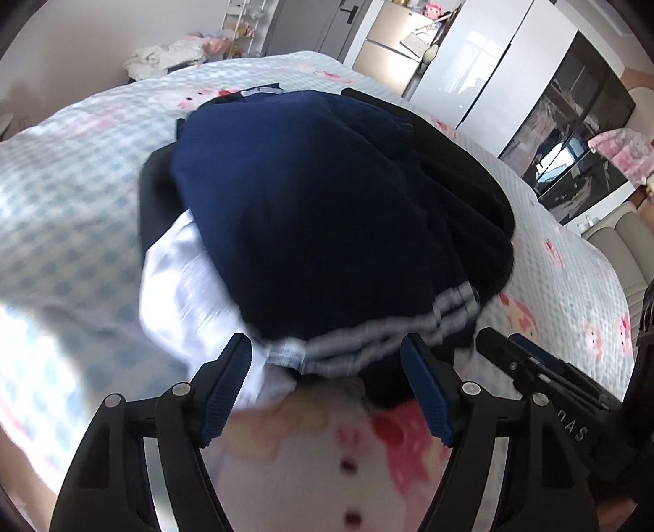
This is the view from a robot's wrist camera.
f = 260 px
In this image, the depth of the surface at (507, 158) is roughly one thousand four hundred ninety-six millimetres.
Ranking the surface at (135, 212) and the surface at (332, 469) by depth, the farther comes out as the surface at (135, 212).
The camera is separated from the surface at (295, 266) by one hundred sixteen millimetres.
Along the camera's viewing axis, the surface at (301, 165) is one hundred twenty-one millimetres out.
